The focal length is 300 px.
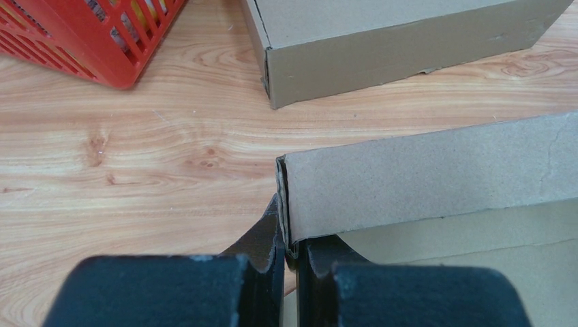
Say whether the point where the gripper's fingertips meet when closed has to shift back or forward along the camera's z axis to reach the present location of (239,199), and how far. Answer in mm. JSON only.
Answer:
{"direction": "forward", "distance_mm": 72}

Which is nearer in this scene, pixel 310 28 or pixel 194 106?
pixel 310 28

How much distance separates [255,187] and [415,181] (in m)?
0.154

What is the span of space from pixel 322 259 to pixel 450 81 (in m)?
0.255

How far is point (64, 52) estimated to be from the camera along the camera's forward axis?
0.200 metres

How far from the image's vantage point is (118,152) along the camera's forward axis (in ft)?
0.762

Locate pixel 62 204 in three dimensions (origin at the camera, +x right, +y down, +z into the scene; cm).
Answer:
(-17.2, 2.8, 21.6)

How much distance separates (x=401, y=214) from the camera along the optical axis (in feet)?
0.275

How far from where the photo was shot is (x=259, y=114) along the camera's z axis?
248 millimetres

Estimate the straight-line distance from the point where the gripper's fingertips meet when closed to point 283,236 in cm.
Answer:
5.6

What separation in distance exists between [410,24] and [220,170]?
0.581ft

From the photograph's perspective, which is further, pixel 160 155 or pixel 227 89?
pixel 227 89

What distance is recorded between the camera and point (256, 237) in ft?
0.303

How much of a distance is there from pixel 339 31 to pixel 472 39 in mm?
127

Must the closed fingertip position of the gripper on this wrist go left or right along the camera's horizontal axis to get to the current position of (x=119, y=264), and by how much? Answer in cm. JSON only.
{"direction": "left", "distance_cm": 1.8}

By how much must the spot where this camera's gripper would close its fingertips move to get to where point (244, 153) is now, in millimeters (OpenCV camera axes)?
(-38, -28, 86)

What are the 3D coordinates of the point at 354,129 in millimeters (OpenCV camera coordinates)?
(50, -30, 245)

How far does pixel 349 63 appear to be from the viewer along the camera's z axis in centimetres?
22.8

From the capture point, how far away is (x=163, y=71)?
260 mm

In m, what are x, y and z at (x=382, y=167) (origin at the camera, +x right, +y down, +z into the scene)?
(0.026, 0.000, 0.089)

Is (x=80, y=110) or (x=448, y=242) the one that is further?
(x=80, y=110)

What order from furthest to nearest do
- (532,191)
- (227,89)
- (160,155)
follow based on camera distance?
(227,89), (160,155), (532,191)

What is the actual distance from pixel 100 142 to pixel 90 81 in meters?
0.063

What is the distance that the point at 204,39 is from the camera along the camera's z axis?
0.897 ft

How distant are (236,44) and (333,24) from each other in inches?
4.22

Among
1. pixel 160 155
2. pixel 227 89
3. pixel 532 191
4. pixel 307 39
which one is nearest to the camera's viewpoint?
pixel 532 191

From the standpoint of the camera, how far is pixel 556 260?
203mm
